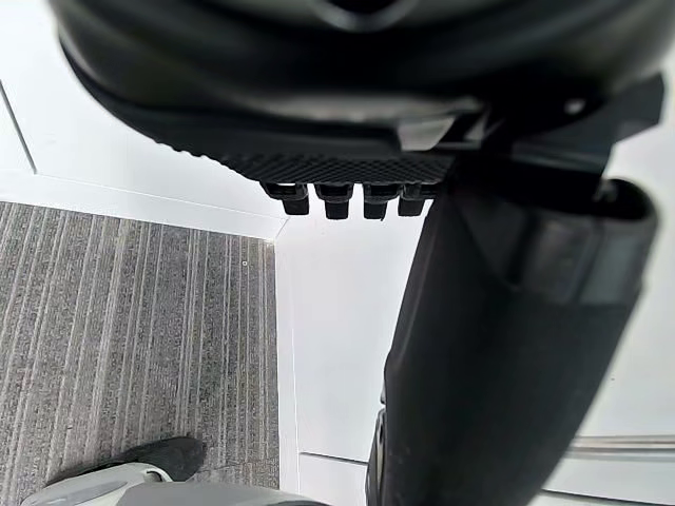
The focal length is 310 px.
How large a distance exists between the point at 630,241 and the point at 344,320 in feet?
1.248

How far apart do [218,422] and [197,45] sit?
2.061 ft

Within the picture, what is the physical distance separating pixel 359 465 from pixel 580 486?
246 mm

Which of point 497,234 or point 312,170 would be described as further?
point 312,170

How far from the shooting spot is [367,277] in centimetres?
37.4

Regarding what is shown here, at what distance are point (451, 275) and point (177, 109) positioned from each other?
53mm

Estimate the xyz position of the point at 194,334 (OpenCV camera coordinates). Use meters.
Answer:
(-0.291, 0.125, 0.584)

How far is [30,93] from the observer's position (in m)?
0.370

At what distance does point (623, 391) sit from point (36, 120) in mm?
646

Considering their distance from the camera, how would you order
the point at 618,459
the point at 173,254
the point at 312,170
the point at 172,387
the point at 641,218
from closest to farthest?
the point at 641,218, the point at 312,170, the point at 618,459, the point at 172,387, the point at 173,254

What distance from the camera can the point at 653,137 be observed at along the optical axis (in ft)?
0.509

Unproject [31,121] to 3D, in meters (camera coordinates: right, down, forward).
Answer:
(-0.417, -0.187, 0.404)

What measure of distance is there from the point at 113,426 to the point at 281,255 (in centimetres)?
39.7

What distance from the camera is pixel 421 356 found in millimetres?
61

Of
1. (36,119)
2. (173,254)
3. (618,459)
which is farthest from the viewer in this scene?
(173,254)

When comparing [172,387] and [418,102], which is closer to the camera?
[418,102]

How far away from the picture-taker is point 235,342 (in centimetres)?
61.3

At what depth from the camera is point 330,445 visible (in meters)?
0.416

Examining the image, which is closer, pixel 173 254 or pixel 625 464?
pixel 625 464

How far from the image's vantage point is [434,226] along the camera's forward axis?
60mm

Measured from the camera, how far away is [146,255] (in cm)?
59.4

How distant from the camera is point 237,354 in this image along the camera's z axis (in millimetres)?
607

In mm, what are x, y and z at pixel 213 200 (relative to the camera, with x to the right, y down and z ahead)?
(-257, -122, 587)
